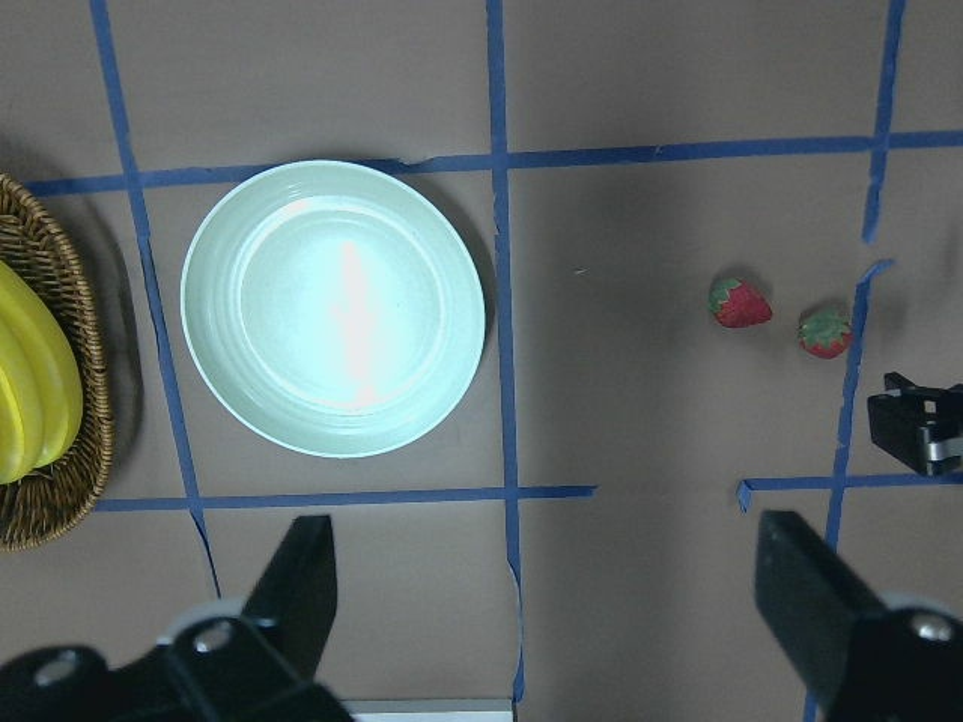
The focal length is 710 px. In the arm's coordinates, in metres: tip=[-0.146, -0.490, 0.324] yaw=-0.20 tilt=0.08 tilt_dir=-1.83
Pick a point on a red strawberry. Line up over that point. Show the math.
Red strawberry: at (738, 304)
Spot straight below the gripper: (523, 277)
Error right in the picture ≈ 0.135 m
Error up in the picture ≈ -0.015 m
Picture right, in the arm's axes = (cos(yaw), sin(yaw)) = (cos(-0.20), sin(-0.20)) = (0.980, -0.199)
Picture up, in the arm's axes = (-sin(yaw), cos(yaw)) = (0.199, 0.980)
Move = error right · picture right + error up · picture up = 0.135 · (0.980, -0.199) + (-0.015) · (0.199, 0.980) = (0.129, -0.042) m
Target = tip + move = (-0.146, -0.490) + (0.129, -0.042) = (-0.017, -0.532) m
Distance to move = √(0.129² + (-0.042)²) = 0.136 m
Lined up to begin with (within 0.02 m)? 0.136 ≥ 0.02, so no
